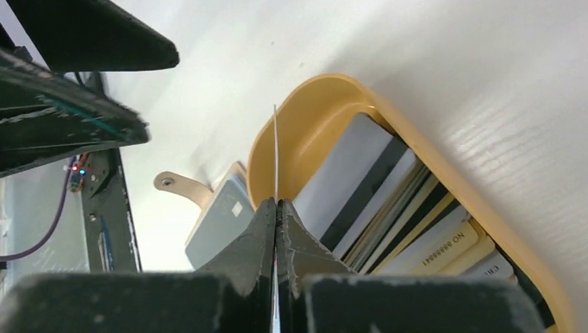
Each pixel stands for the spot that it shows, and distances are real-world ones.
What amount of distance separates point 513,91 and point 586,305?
102 mm

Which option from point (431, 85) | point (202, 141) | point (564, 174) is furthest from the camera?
point (202, 141)

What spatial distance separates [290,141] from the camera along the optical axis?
0.255 meters

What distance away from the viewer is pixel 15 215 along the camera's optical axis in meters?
0.765

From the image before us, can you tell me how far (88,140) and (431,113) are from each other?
0.179 m

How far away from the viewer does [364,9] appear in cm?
25.7

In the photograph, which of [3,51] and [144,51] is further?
[144,51]

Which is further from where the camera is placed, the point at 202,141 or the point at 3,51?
the point at 202,141

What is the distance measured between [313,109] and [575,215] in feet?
0.483

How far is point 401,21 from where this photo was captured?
238 mm

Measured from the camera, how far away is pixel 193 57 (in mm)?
393

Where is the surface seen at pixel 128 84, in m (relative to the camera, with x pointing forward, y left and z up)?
(0.489, 0.222, 0.110)

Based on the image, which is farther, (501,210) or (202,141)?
(202,141)

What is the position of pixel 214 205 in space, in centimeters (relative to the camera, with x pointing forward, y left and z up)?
(31.8, 6.9, -3.4)

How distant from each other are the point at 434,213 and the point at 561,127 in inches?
2.74

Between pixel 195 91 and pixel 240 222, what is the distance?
0.162 meters

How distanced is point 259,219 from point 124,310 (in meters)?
0.085

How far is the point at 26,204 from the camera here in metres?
0.725

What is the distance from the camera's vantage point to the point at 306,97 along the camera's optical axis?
0.766 ft

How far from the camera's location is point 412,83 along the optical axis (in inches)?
8.94

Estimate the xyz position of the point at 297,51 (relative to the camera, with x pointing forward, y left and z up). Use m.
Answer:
(0.293, -0.003, 0.091)

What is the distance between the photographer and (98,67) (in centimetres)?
20.1

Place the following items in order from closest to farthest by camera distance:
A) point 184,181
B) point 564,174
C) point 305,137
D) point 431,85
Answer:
point 564,174, point 431,85, point 305,137, point 184,181
